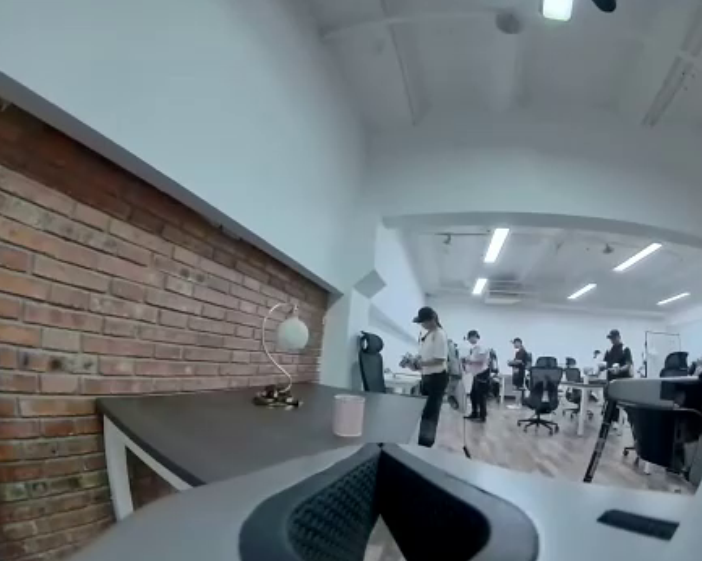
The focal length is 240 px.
Question: From this vantage point, how far off is pixel [185, 281]? Tell me briefly.
Answer: The camera is separated from pixel [185, 281] by 0.87 m.

Question: Can you tell how much farther the camera is from pixel [380, 305] than from pixel [432, 399]? Tell me briefly.
Answer: How much farther pixel [380, 305] is than pixel [432, 399] from the camera: 0.52 m.

Question: Determine whether pixel [505, 333] is positioned at a distance of less than 3 m from the camera. (Y/N)
Answer: N

Question: What's the z-distance of pixel [597, 401] from the camera? Tell me briefly.
Answer: Pixel [597, 401] appears at a camera distance of 3.45 m.

Question: Is pixel [517, 137] at a shallower depth than pixel [493, 422]? (Y/N)
Answer: Y

Question: Give an estimate of the distance between pixel [493, 422] and pixel [380, 305]. Tell me briefly.
Answer: The distance of pixel [493, 422] from pixel [380, 305] is about 2.96 m.

